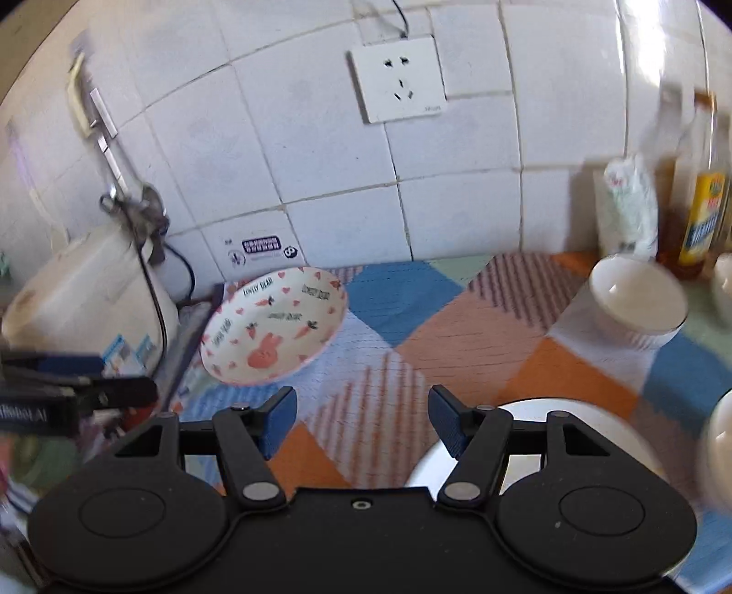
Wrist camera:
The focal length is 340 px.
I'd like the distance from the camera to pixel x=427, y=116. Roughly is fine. approx. 32 cm
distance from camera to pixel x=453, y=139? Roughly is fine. approx. 34 cm
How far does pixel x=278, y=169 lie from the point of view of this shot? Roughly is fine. approx. 39 cm
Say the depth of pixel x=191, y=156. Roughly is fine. approx. 38 cm
